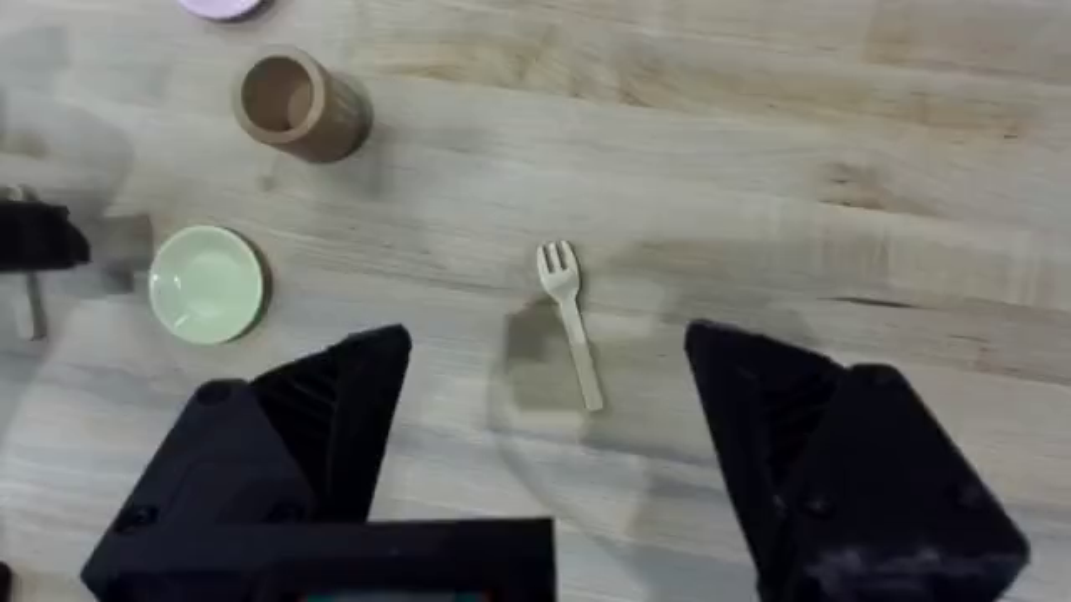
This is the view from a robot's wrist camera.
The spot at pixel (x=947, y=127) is 0.0 centimetres above the table.
